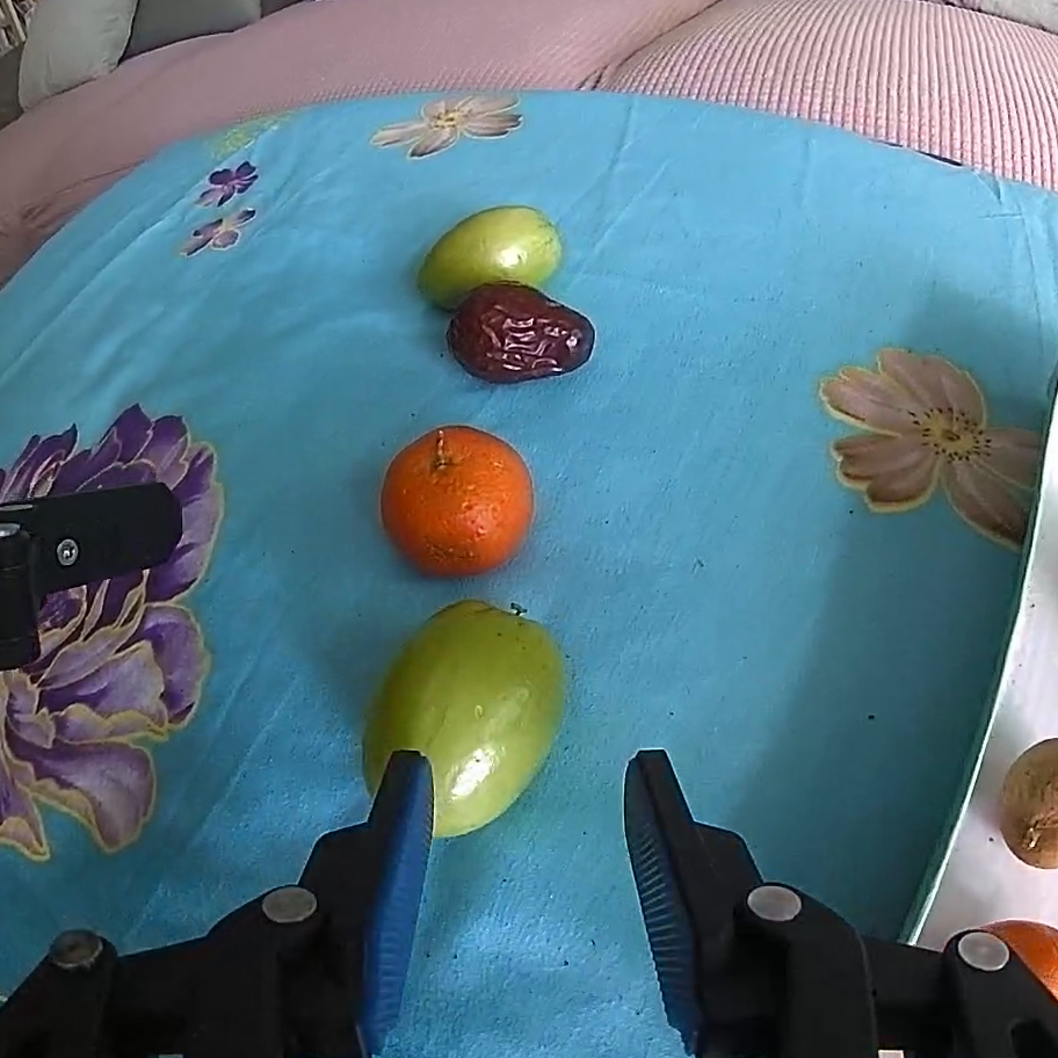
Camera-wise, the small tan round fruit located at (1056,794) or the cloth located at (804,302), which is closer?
The small tan round fruit is closer.
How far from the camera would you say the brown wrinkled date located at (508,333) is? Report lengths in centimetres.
20.4 centimetres from the camera.
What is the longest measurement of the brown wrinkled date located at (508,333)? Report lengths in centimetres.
4.4 centimetres or so.
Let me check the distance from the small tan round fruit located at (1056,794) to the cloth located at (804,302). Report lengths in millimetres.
It's about 180 millimetres.
